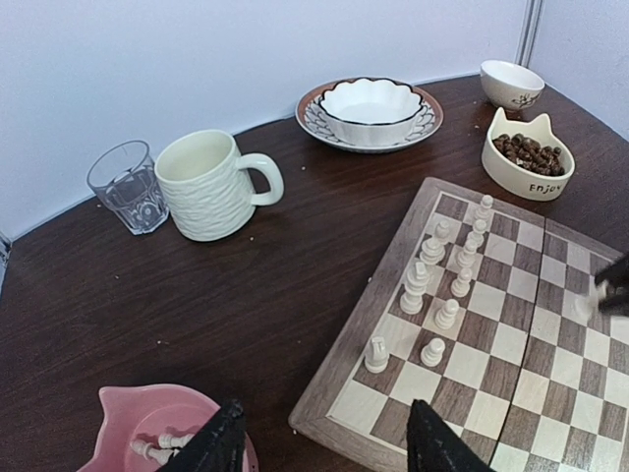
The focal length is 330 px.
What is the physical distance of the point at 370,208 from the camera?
0.36 meters

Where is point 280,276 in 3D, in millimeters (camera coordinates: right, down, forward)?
(-41, 30, 316)

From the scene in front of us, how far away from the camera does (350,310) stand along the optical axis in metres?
0.29

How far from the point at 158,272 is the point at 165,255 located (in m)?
0.02

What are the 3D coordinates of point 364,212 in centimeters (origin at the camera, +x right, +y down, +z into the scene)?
(4.4, -3.6, 35.9)

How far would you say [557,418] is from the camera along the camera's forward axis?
0.18m

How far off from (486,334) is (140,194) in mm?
371

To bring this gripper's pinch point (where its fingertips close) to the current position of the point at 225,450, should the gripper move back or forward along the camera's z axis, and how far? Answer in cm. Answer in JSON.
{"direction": "back", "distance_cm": 1.9}

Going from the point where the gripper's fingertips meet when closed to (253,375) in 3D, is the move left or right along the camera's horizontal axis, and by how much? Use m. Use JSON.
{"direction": "left", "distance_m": 0.060}

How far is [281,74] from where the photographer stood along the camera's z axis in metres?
0.47

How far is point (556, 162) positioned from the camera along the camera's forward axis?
0.37 meters

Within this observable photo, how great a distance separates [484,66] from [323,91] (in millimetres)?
294

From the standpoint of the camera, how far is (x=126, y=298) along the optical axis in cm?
31.2

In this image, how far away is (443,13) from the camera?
0.49 meters

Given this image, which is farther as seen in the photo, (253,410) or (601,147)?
(601,147)

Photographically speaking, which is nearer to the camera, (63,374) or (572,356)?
(572,356)

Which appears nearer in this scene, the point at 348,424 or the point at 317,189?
the point at 348,424

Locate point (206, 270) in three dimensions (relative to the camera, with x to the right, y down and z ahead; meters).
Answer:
(-0.121, 0.026, 0.327)

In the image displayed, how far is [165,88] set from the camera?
0.40 meters

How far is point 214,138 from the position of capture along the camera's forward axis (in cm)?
33.9

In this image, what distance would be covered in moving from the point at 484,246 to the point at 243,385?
249 millimetres

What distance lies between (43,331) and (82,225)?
0.17 metres

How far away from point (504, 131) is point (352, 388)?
1.305 feet

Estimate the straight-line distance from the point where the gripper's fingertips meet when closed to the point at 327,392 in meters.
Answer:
0.14

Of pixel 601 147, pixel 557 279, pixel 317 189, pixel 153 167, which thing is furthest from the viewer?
pixel 601 147

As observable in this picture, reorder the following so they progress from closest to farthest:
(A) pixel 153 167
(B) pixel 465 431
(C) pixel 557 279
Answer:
(B) pixel 465 431, (C) pixel 557 279, (A) pixel 153 167

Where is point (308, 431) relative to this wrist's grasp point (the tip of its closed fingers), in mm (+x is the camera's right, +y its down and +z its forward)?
(-12, 76, 112)
